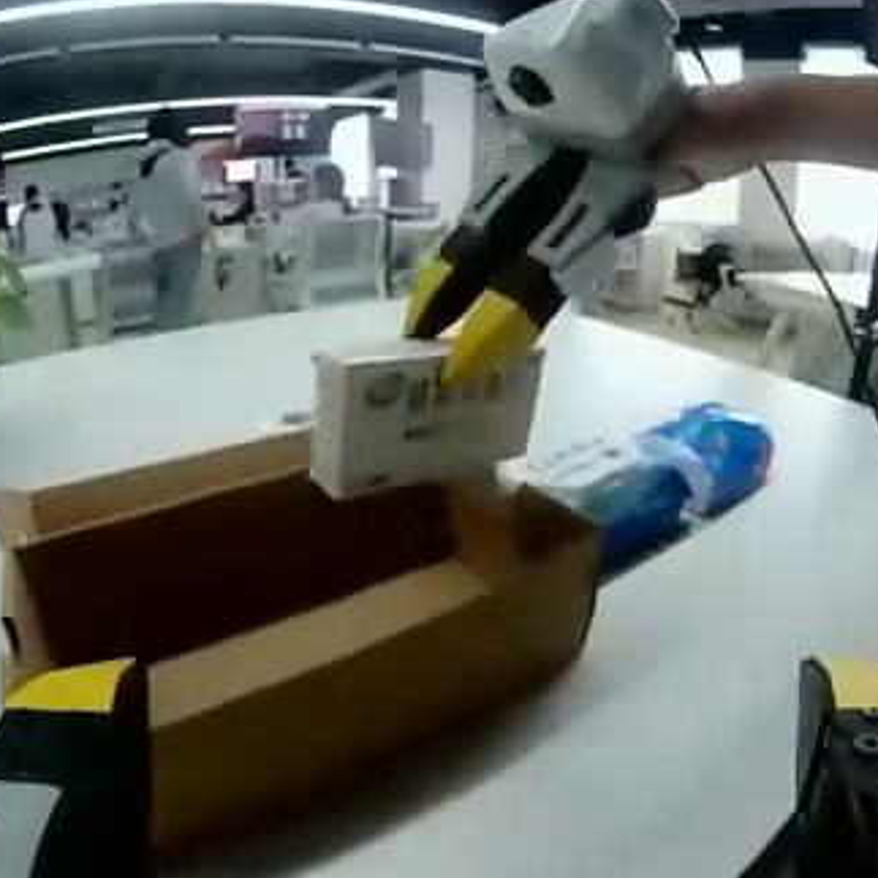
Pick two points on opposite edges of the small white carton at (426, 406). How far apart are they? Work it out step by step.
Physical size ≈ 6.6 cm
Edge pixels: (426, 343), (426, 482)
Size in pixels = 482 - 343 = 139 px
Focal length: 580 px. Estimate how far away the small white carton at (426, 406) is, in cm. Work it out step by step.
Distance from the camera = focal length * physical size / size in pixels = 580 * 6.6 / 139 = 27.5 cm
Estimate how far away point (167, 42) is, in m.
3.937
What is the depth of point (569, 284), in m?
0.244
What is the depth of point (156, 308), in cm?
283.3
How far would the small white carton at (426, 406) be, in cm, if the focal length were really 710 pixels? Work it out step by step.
Distance from the camera = focal length * physical size / size in pixels = 710 * 6.6 / 139 = 33.7 cm
